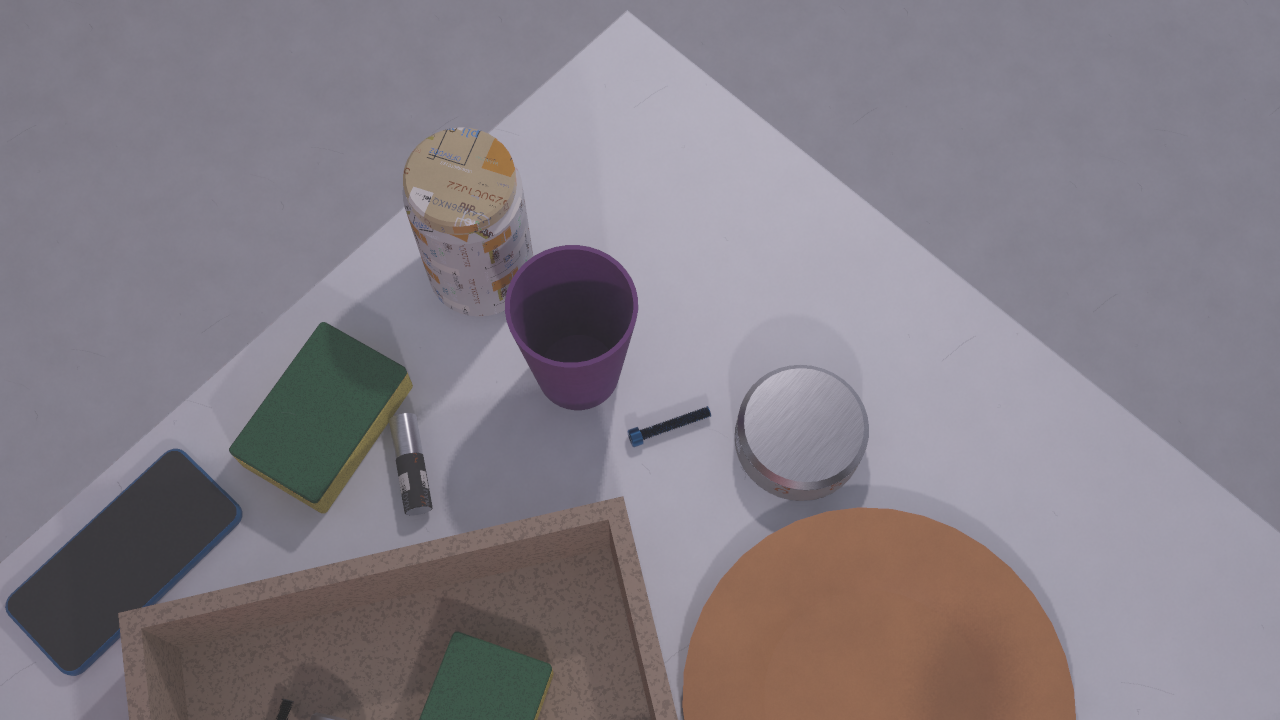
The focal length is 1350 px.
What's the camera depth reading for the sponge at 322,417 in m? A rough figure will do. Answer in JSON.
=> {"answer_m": 0.87}
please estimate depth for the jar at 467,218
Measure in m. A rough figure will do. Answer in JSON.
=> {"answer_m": 0.80}
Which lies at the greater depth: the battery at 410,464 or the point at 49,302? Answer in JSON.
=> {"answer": "point at 49,302"}
